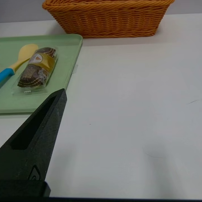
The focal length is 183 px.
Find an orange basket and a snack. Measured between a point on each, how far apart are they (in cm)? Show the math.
Orange basket: pixel (107, 20), depth ≈ 41.1 cm
Snack: pixel (36, 70), depth ≈ 29.4 cm
Offset in the image plane ≈ 17.1 cm
Depth offset = 41.1 - 29.4 = 11.7 cm
Straight-line distance = √(offset in the image plane² + depth offset²) = √(17.1² + 11.7²) = 20.7 cm
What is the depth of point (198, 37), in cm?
43.8
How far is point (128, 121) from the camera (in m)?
0.247
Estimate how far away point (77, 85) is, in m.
0.309
